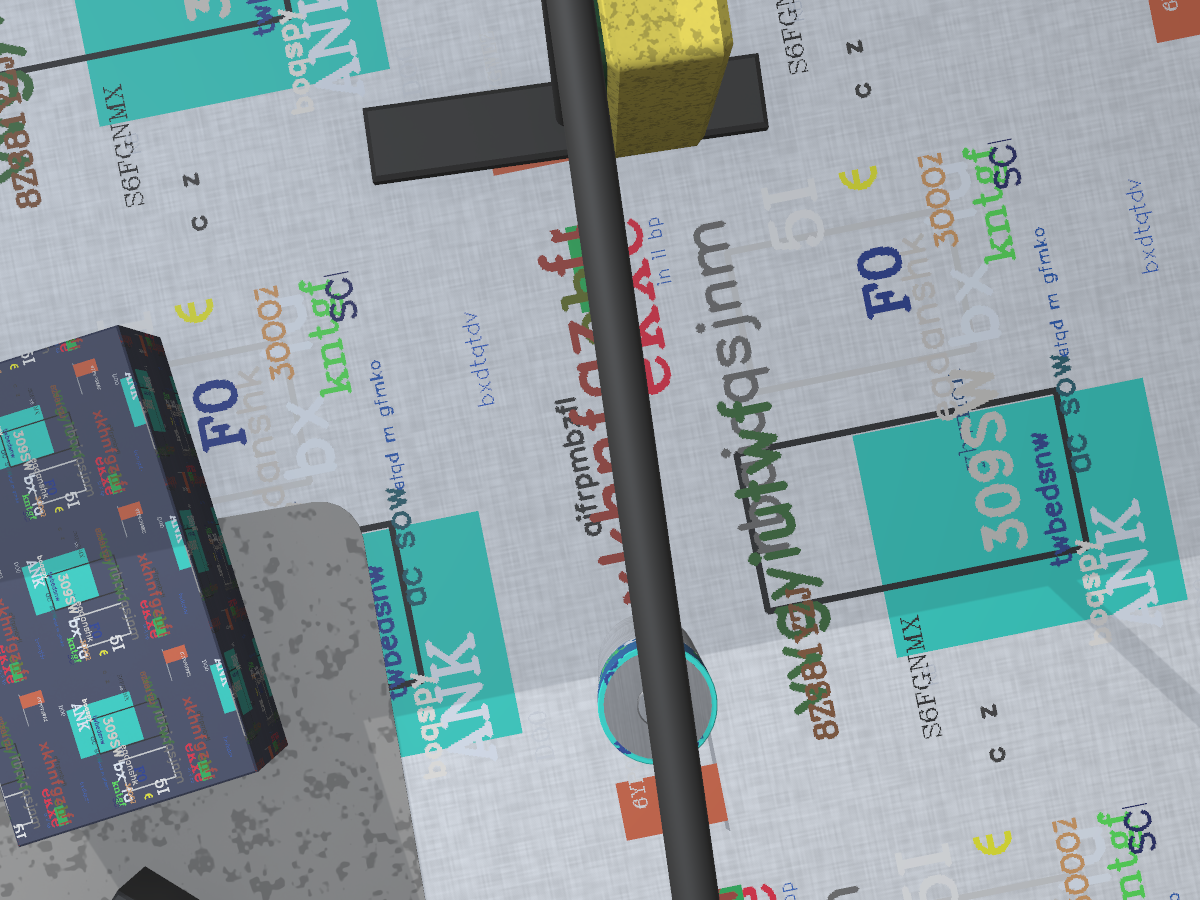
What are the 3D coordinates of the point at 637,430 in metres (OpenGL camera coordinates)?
(0.006, 0.003, -0.306)

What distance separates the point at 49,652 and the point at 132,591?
38 millimetres

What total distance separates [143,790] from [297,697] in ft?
0.279

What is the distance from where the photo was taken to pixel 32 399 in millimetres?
679

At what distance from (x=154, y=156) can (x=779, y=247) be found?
25.6cm

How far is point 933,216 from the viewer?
0.748 meters

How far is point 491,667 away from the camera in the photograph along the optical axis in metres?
0.746

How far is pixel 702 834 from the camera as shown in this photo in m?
0.306

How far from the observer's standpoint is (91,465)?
0.679 meters

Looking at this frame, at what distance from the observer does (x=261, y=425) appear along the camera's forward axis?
2.452 feet

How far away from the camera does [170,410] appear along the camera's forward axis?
0.722 metres

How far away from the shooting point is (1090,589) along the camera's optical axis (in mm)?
747

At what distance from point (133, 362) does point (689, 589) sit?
0.773 ft

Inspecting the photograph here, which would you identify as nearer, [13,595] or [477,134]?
[13,595]

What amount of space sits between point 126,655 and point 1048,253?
0.394 metres

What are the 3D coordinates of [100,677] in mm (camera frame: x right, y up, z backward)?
(-183, -84, -678)

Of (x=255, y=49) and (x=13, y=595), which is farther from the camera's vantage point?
(x=255, y=49)

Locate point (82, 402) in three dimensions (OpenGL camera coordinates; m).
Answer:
(-0.190, 0.017, -0.679)

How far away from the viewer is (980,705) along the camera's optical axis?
2.449 ft

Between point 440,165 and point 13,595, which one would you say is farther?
point 440,165

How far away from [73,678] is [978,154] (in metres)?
0.408
